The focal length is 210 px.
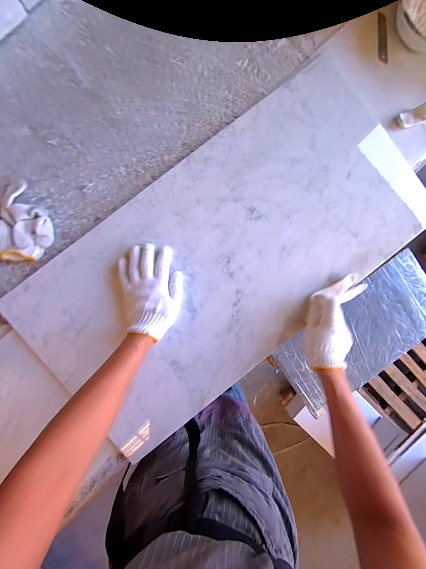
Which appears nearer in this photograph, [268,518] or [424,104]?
[268,518]

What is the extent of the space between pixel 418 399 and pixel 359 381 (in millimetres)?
901

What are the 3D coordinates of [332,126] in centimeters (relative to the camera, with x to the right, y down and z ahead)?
(23.8, -31.0, 43.7)

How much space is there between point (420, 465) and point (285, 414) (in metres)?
0.608

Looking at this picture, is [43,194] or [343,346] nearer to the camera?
[343,346]

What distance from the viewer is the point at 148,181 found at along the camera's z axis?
444 millimetres

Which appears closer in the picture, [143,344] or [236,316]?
[143,344]

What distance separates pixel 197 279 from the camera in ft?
1.369

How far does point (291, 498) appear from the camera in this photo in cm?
118.0

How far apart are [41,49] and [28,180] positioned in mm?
245

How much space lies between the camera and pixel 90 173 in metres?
0.444

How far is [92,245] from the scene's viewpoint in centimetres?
41.7

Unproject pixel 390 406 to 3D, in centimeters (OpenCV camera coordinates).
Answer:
(96.2, 66.4, 106.9)

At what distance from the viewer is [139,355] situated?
1.112ft

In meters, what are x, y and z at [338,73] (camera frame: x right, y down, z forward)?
(0.252, -0.415, 0.447)

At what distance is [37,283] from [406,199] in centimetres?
74.5

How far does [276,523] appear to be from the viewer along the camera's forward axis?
1.058ft

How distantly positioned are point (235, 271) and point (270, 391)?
43.31 inches

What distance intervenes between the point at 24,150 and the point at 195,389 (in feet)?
1.868

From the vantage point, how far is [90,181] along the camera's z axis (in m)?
0.442

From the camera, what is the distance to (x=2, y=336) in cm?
42.6
